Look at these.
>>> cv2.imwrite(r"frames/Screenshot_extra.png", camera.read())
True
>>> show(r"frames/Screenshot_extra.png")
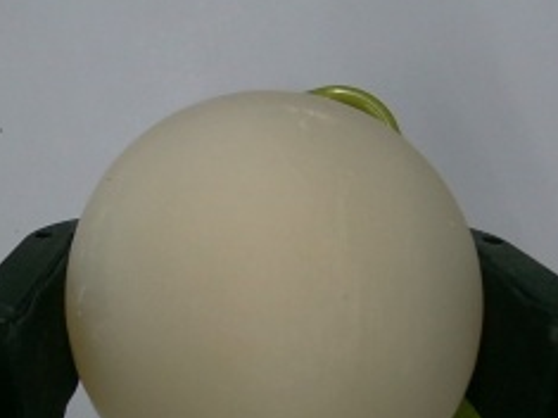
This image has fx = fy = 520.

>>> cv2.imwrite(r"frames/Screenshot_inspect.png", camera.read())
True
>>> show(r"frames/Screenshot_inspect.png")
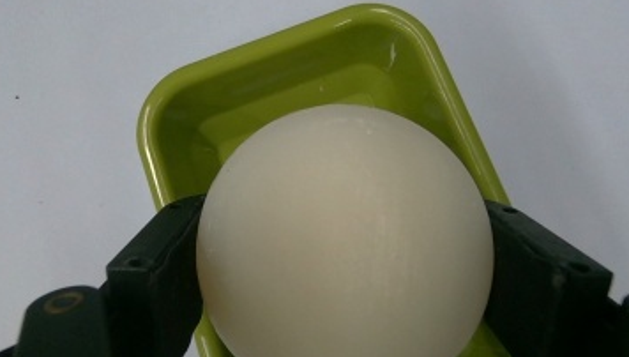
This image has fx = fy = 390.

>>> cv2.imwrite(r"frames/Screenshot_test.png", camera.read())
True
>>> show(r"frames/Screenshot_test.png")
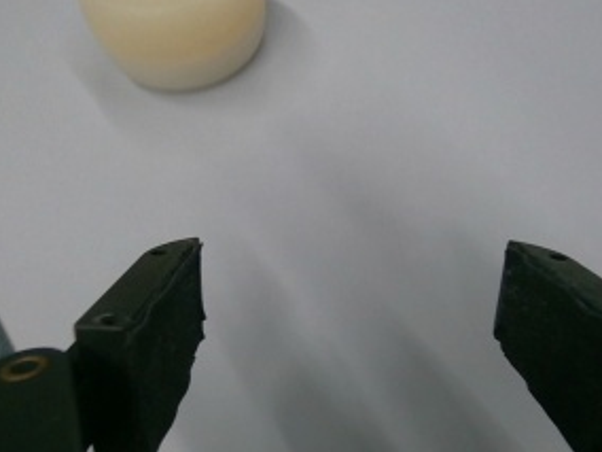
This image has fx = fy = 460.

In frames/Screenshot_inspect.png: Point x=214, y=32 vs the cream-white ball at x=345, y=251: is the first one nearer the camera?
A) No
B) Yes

A)

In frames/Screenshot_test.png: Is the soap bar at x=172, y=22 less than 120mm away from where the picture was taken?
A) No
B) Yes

A)

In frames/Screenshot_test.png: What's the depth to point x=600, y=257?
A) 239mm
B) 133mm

B)

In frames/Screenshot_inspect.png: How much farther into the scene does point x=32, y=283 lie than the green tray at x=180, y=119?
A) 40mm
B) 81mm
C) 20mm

C)

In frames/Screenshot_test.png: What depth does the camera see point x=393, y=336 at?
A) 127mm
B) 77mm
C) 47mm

A)

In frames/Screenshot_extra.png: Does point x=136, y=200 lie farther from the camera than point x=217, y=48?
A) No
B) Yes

A)

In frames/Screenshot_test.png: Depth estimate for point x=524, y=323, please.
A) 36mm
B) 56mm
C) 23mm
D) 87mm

D)

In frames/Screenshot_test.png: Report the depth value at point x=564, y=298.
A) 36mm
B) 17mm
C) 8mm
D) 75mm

D)

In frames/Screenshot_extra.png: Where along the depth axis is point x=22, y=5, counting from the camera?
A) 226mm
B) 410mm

A)

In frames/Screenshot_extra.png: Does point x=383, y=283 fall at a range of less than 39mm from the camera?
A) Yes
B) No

B)

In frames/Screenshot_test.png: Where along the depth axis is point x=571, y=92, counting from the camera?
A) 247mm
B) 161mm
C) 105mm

B)

